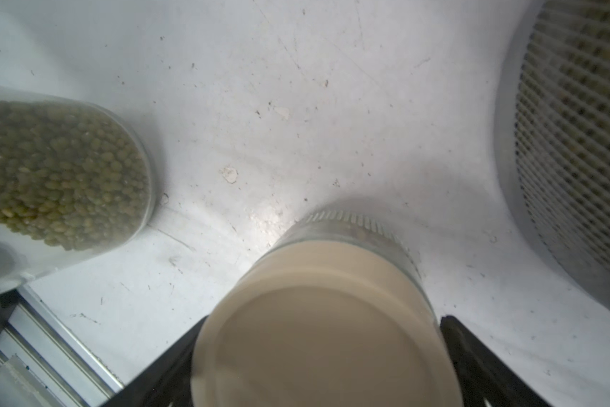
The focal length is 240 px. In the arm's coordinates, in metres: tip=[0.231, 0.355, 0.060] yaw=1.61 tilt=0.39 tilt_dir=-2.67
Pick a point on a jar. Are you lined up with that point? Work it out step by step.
Jar: at (74, 168)
Where the gripper would land: (344, 278)
Error right in the picture ≈ -0.120 m
Error up in the picture ≈ 0.059 m
Picture right, in the arm's axes = (cos(yaw), sin(yaw)) = (cos(1.61), sin(1.61)) = (-0.039, 0.999)
Picture up, in the arm's axes = (-sin(yaw), cos(yaw)) = (-0.999, -0.039)
Move = error right * picture right + error up * picture up = -0.120 * (-0.039, 0.999) + 0.059 * (-0.999, -0.039) = (-0.054, -0.122) m
Goal = tip + move = (0.231, 0.355) + (-0.054, -0.122) = (0.177, 0.233) m
Distance to move = sqrt((-0.054)^2 + (-0.122)^2) = 0.133 m
Lined up (within 0.02 m)? 0.133 >= 0.02, so no
